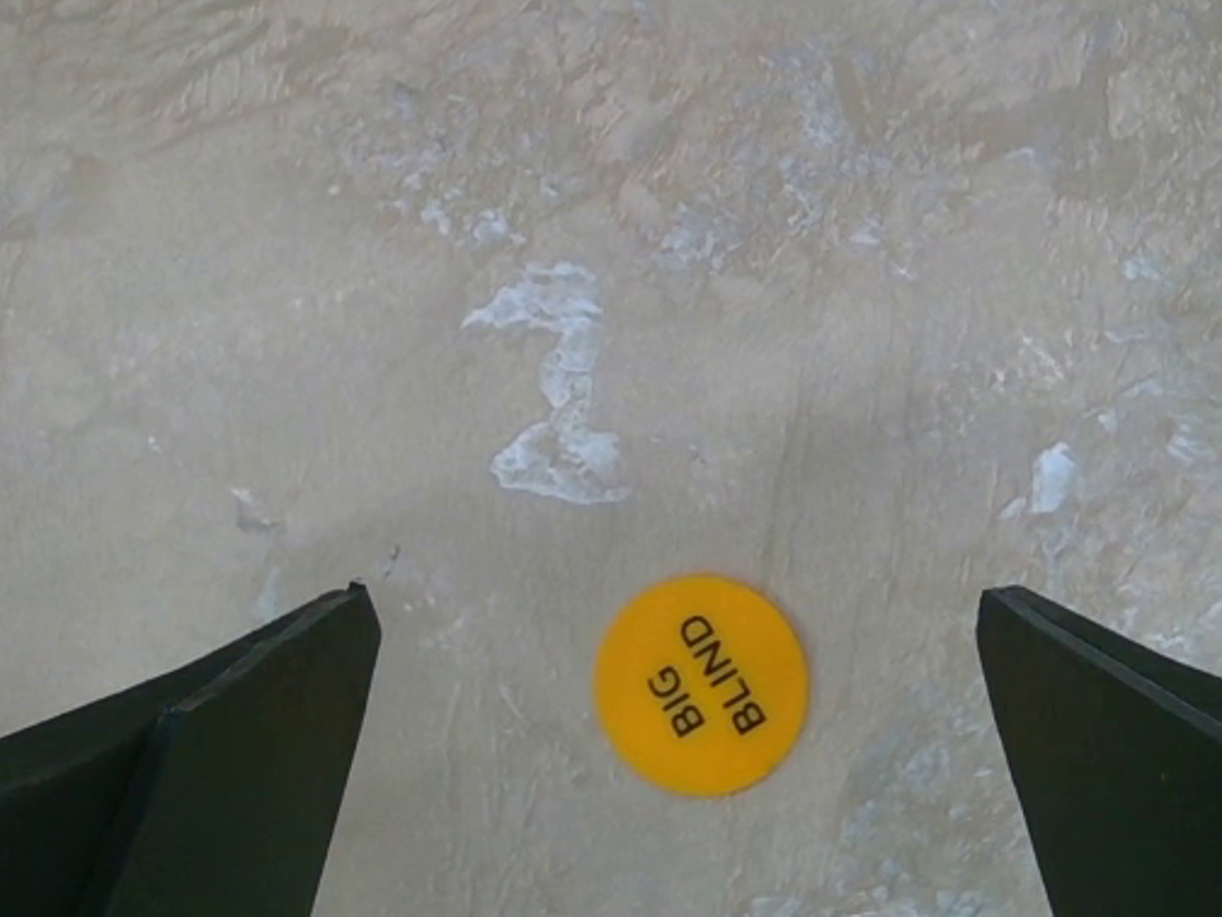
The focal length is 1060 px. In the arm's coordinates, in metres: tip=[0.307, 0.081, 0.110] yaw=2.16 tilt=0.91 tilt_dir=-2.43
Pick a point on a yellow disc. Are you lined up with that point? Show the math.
Yellow disc: pixel (699, 661)
Spot straight below the gripper: (743, 573)
Error right in the image ~ -0.011 m
Error up in the image ~ -0.019 m
Image right, in the arm's axes = (cos(yaw), sin(yaw)) = (cos(2.16), sin(2.16)) = (-0.556, 0.831)
Image up, in the arm's axes = (-sin(yaw), cos(yaw)) = (-0.831, -0.556)
Move = error right * image right + error up * image up = -0.011 * (-0.556, 0.831) + (-0.019) * (-0.831, -0.556) = (0.022, 0.001) m
New position = tip + move = (0.307, 0.081) + (0.022, 0.001) = (0.329, 0.082) m
Distance to move = sqrt(0.022**2 + 0.001**2) = 0.022 m
Lined up (within 0.02 m)? 0.022 >= 0.02, so no
